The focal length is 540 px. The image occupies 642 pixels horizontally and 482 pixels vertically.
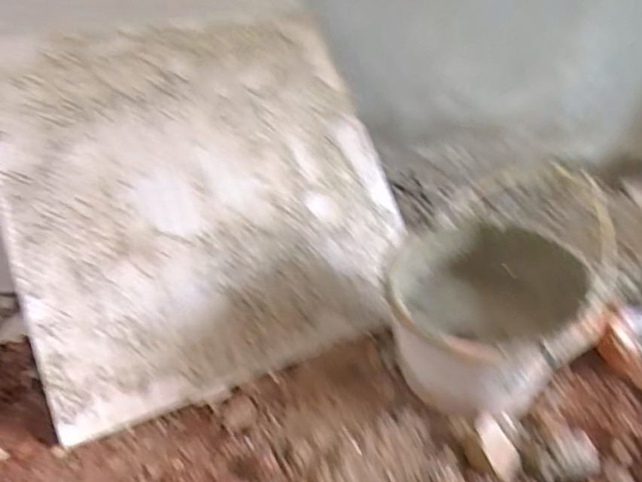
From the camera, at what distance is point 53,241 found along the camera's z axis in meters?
0.752

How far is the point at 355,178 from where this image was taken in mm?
936

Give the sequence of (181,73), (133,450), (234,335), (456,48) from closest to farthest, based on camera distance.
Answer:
(133,450) < (234,335) < (181,73) < (456,48)

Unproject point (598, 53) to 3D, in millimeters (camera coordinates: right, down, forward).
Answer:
(550, -372, 1064)

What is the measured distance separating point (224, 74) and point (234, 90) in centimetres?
3.2

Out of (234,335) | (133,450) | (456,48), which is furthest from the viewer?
(456,48)

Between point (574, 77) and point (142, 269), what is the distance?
3.033 ft

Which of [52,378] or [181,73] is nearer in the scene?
[52,378]

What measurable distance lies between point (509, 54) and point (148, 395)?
905 mm

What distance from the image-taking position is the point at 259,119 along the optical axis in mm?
907

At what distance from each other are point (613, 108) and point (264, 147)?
771 millimetres

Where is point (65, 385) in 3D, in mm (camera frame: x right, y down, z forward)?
(-341, 193, 716)

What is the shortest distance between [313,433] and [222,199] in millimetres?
381

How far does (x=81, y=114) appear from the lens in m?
0.824

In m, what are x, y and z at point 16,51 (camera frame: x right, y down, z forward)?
(-0.476, -0.297, 0.843)

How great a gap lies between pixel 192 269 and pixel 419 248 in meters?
0.338

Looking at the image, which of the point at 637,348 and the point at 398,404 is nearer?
the point at 398,404

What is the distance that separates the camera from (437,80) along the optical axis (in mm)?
1104

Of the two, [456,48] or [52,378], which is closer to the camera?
[52,378]

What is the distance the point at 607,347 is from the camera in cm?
82.6

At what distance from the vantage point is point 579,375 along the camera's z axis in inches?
32.46

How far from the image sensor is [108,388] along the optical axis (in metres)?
0.732

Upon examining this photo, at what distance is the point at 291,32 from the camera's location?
3.175ft
